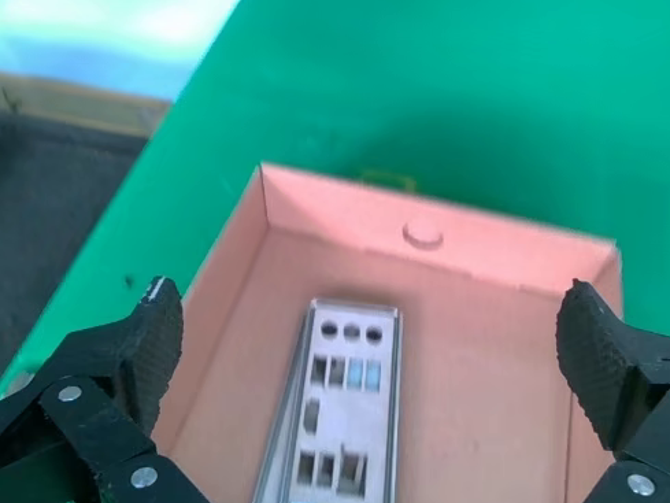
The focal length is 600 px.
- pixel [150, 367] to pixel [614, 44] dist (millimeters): 451
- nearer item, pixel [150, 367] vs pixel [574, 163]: pixel [150, 367]
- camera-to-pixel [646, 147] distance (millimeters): 390
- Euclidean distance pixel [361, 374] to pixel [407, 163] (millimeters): 148
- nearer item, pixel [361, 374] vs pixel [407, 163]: pixel [361, 374]
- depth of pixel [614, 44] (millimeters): 455
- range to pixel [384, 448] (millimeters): 270
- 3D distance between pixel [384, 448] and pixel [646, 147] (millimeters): 270
